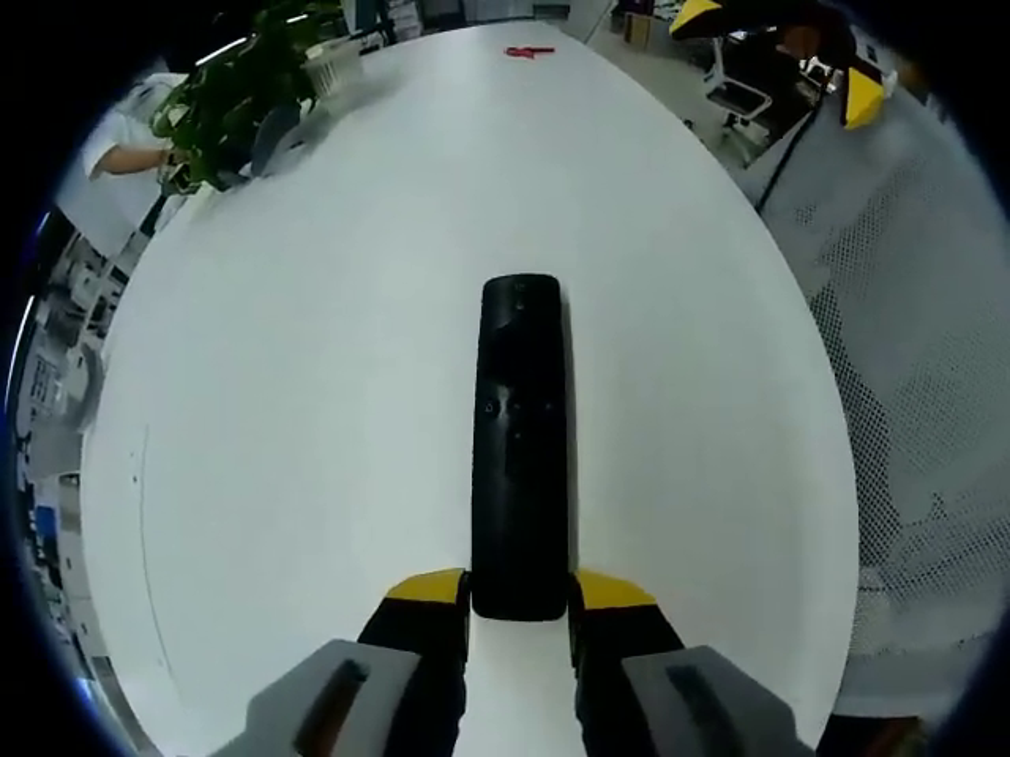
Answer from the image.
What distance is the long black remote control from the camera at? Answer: approx. 13 centimetres
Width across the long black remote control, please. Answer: approx. 3 centimetres
